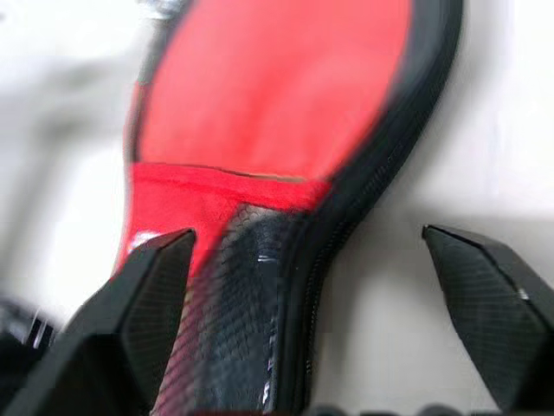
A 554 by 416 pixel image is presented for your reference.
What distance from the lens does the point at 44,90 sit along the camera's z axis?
33.5cm

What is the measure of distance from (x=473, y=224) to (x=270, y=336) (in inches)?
2.88

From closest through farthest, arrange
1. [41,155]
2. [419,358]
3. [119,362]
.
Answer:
[119,362]
[419,358]
[41,155]

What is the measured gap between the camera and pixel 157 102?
7.21 inches

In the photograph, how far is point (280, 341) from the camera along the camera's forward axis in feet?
0.331

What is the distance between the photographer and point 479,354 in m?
0.075

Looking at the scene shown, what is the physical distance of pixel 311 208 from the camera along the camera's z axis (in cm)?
10.4

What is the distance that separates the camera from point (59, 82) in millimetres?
320

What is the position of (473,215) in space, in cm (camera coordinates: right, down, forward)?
(6.4, 0.2, 10.9)

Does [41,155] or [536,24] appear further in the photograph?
[41,155]

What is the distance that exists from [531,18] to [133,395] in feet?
0.521

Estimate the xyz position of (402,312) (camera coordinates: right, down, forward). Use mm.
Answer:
(41, 34, 109)

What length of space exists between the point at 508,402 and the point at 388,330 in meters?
0.043

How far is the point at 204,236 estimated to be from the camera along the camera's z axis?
12.6 cm

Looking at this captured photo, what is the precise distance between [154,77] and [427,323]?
0.186 m

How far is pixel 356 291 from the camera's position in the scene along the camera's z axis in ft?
0.386

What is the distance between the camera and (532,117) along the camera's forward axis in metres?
0.107

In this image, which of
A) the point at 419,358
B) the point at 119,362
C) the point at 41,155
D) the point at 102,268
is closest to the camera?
the point at 119,362

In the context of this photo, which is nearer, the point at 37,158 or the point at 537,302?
the point at 537,302

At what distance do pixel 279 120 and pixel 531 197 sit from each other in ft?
0.282

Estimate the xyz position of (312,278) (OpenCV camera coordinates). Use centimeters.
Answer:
(1.3, 2.3, 11.1)

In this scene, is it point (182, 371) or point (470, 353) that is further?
point (182, 371)

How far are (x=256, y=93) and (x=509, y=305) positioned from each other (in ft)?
0.374
